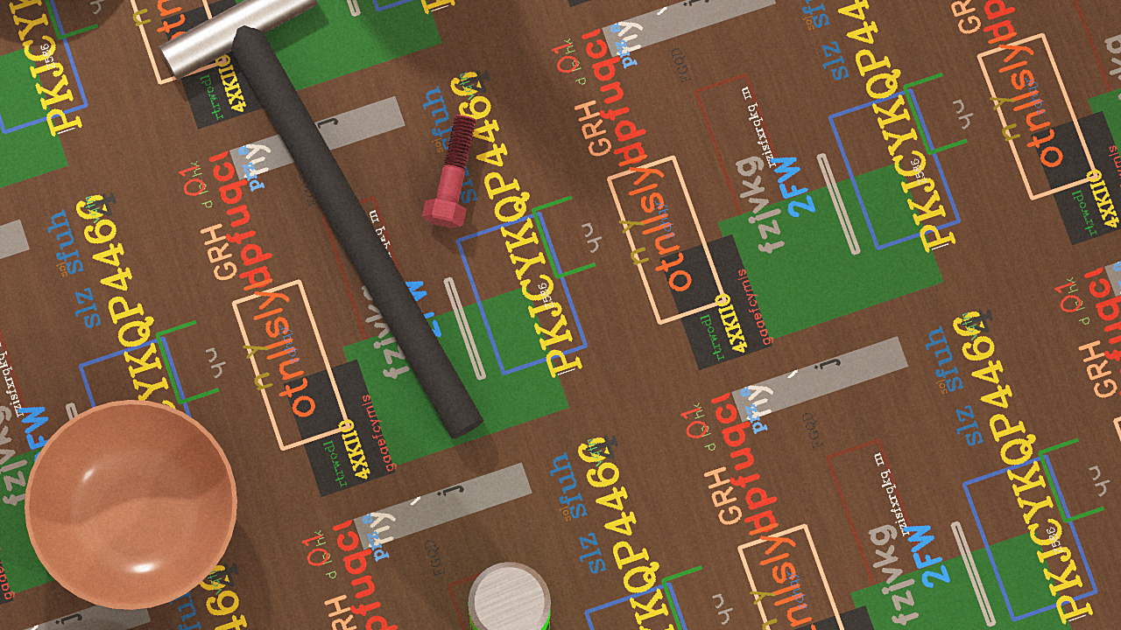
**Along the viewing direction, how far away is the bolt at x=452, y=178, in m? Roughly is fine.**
2.9 meters

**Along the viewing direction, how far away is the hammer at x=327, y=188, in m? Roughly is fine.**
2.9 meters

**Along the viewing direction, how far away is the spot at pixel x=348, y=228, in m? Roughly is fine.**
2.9 meters

